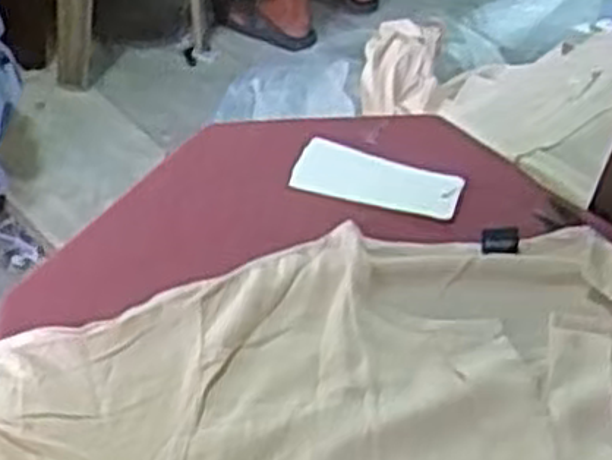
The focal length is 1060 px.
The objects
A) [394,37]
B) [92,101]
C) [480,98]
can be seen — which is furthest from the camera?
[92,101]

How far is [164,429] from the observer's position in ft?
2.015

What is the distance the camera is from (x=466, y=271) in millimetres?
706

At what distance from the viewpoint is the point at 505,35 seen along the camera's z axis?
1.672m

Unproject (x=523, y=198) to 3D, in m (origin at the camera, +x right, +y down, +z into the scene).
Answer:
(0.157, -0.022, 0.770)

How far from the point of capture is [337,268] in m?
0.704

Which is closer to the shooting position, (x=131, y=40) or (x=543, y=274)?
(x=543, y=274)

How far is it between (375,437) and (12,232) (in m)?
1.293

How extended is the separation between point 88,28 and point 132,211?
1351 millimetres

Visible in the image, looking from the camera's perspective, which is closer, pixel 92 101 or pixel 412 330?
pixel 412 330

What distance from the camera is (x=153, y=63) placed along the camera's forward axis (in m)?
2.118

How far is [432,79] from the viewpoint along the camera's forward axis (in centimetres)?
154.6

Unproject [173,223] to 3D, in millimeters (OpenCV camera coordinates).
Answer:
(-96, -5, 767)

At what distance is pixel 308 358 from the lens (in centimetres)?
65.3

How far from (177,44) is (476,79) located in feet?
2.533

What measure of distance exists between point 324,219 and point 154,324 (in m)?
0.156

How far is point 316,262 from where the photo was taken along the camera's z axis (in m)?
0.708

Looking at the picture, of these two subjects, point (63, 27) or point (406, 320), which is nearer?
point (406, 320)

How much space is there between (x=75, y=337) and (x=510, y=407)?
271mm

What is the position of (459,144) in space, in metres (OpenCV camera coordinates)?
(0.116, -0.065, 0.813)

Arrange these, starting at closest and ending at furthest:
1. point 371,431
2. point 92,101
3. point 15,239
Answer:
point 371,431 → point 15,239 → point 92,101

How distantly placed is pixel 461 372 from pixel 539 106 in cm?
78.8

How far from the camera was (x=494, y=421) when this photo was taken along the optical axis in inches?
24.76
